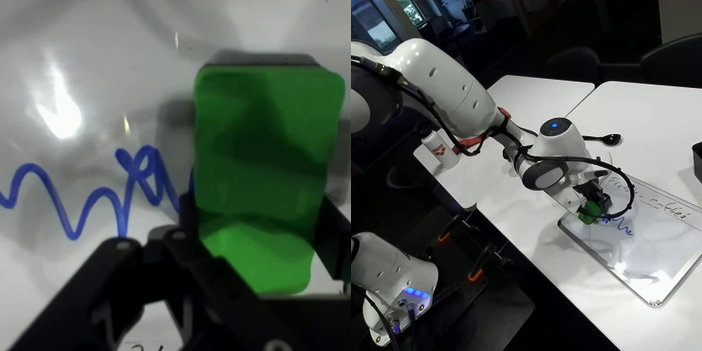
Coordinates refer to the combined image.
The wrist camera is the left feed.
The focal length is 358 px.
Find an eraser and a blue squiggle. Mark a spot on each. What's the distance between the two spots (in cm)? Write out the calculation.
Eraser: at (266, 141), depth ≈ 13.8 cm
Blue squiggle: at (56, 195), depth ≈ 17.3 cm
Offset across the image ≈ 9.7 cm
Depth offset = 17.3 − 13.8 = 3.5 cm
Total distance = √(offset across the image² + depth offset²) = √(9.7² + 3.5²) = 10.3 cm
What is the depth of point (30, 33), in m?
0.142
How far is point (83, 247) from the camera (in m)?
0.186
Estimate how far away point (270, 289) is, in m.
0.164
